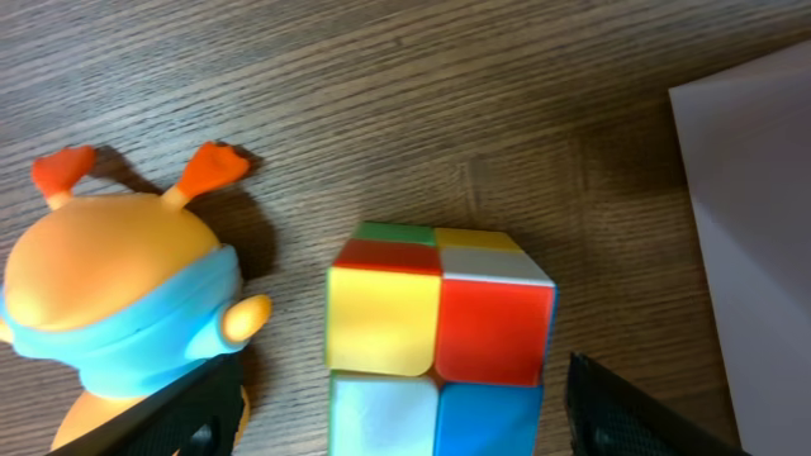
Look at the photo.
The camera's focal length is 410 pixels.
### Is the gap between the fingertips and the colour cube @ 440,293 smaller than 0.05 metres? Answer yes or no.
Yes

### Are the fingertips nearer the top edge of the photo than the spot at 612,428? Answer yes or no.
Yes

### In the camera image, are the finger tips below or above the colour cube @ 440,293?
Below

